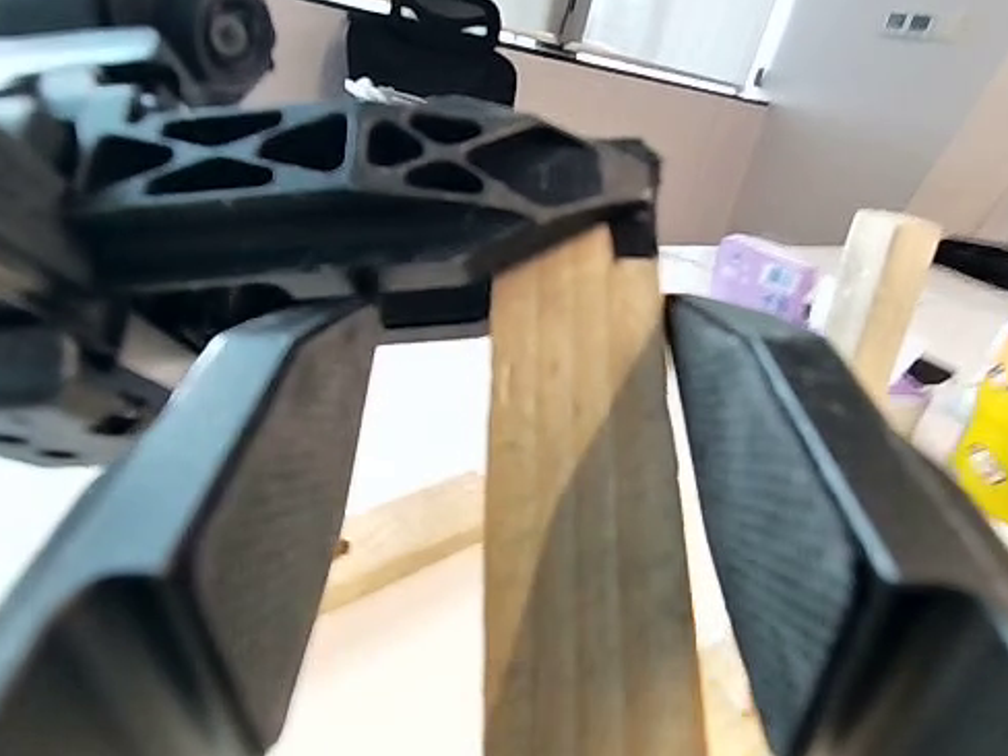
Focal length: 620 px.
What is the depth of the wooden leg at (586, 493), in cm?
9.0
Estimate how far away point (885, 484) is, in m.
0.056
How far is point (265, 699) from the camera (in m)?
0.065
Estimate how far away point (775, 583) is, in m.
0.065
